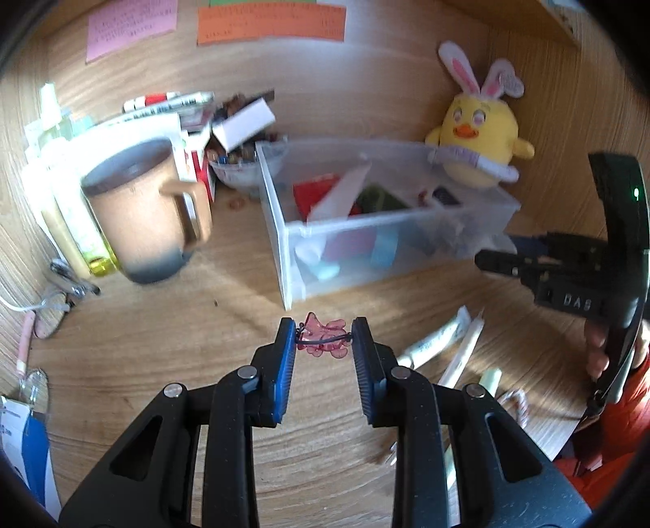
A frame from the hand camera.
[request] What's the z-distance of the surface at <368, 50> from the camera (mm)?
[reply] 278 millimetres.
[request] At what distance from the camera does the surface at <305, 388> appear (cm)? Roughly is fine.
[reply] 15 centimetres.
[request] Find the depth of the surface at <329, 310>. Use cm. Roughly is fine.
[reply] 20 centimetres.
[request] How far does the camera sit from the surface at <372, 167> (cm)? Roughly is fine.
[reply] 30 centimetres.
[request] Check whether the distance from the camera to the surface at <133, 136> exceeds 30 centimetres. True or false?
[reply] False.
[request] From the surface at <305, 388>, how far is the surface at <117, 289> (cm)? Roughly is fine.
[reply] 21 centimetres.
